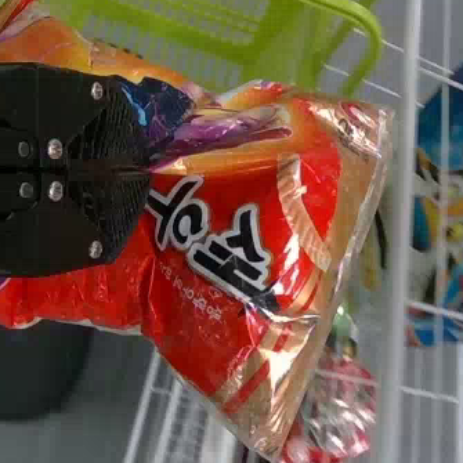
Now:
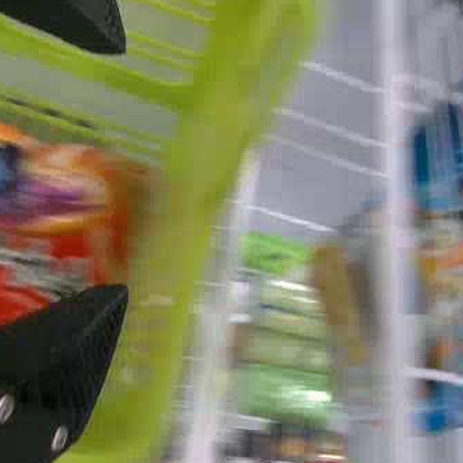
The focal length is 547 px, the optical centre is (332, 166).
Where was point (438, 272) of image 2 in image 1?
[441, 219]
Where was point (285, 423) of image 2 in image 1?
hidden
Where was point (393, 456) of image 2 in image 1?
[384, 359]
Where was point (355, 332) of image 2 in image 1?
[371, 262]
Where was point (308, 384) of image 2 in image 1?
hidden
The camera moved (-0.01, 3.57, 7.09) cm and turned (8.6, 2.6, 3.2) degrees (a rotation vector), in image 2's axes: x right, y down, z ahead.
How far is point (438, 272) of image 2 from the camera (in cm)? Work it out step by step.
Same point in image 1: (441, 219)
Lens distortion: small
Corrected for the turn = (441, 219) rotated by (-8.6, -2.6, -3.2) degrees = (423, 297)
Disparity in y = 297 - 272 = 25 px
Pixels from centre = 297 - 166 = 131 px
Depth = (focal length × move down - pixels from centre × move ahead) / disparity = (547 × 3.57 - 131 × 7.09) / 25 = (1952.79 - 928.79) / 25 = 1024 / 25 = 41.0 cm
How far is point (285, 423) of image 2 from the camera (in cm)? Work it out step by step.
Same point in image 1: hidden, so can't triangulate
Depth by eye ≈ 65.3 cm
